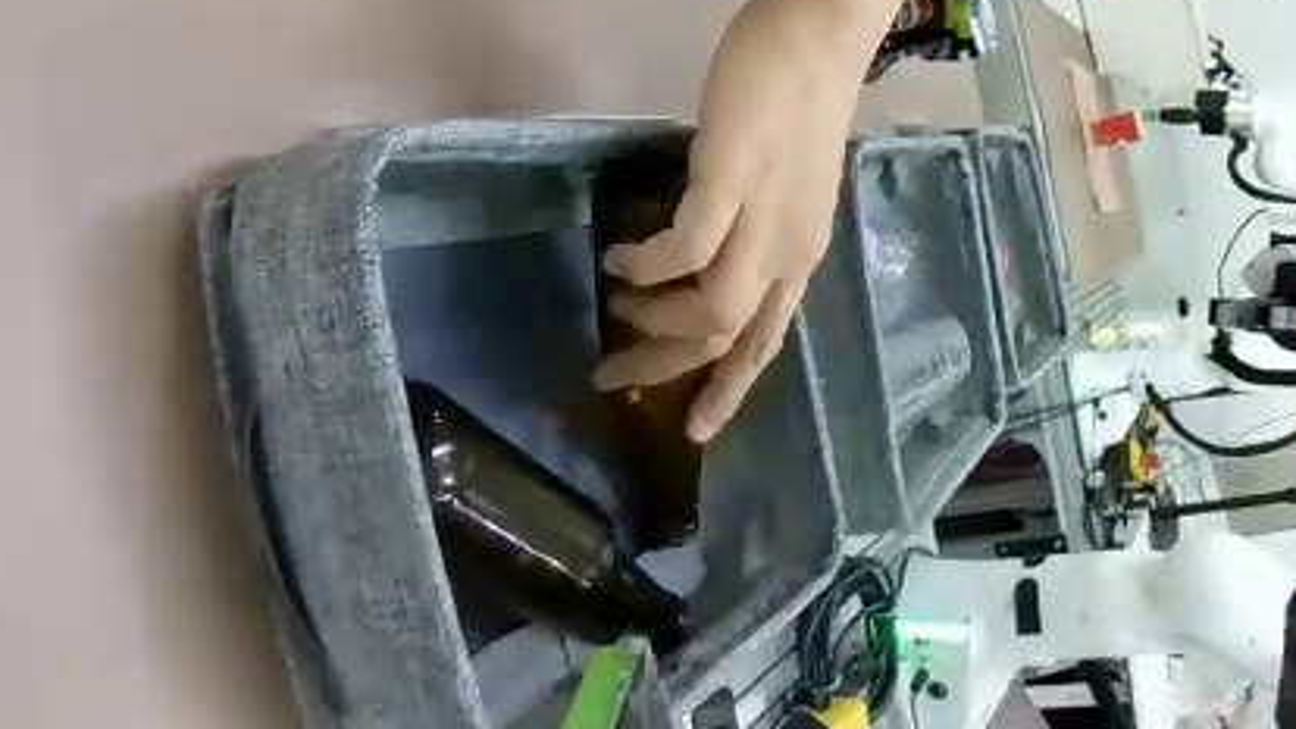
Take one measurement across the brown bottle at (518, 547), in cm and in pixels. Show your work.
Actual size: about 5.1 cm
Edges: (486, 592), (565, 484)
Apparent size = sqrt((565 - 486)^2 + (592 - 484)^2) = 134 px
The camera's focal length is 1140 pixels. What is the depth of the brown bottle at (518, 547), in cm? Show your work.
Depth = focal length * actual size / apparent size = 1140 * 5.1 / 134 = 43.4 cm
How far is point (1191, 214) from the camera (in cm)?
322.3
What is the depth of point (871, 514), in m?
0.601
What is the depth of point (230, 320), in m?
0.329
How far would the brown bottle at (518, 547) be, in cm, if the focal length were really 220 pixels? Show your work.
Depth = focal length * actual size / apparent size = 220 * 5.1 / 134 = 8.4 cm
